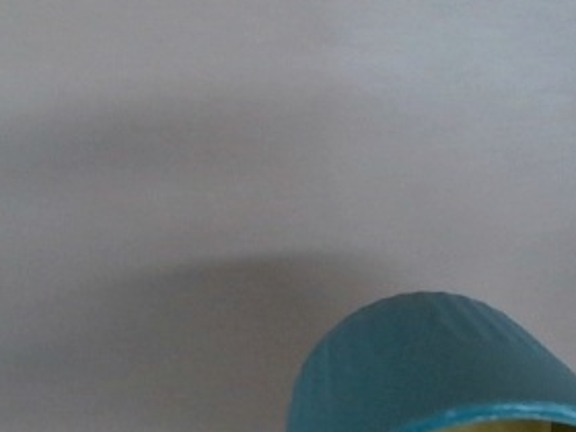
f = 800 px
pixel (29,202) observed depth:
33.5 cm
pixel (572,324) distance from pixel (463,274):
5.2 cm
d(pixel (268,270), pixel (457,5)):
13.0 cm
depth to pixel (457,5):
31.2 cm
